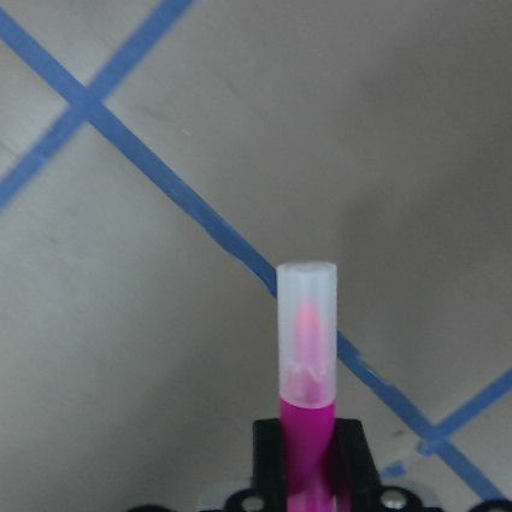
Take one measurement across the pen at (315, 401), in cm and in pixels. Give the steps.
Actual size ≈ 1.4 cm
Opposite edges: (281, 401), (334, 401)
Size in the image = 334 − 281 = 53 px
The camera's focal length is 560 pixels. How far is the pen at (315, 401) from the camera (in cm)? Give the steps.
Distance from the camera = focal length × actual size ÷ size in the image = 560 × 1.4 ÷ 53 = 14.8 cm
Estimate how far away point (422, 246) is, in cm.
25.3
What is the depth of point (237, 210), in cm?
24.9
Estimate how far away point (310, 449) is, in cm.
14.3
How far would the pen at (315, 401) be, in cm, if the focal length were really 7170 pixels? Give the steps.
Distance from the camera = focal length × actual size ÷ size in the image = 7170 × 1.4 ÷ 53 = 189.4 cm
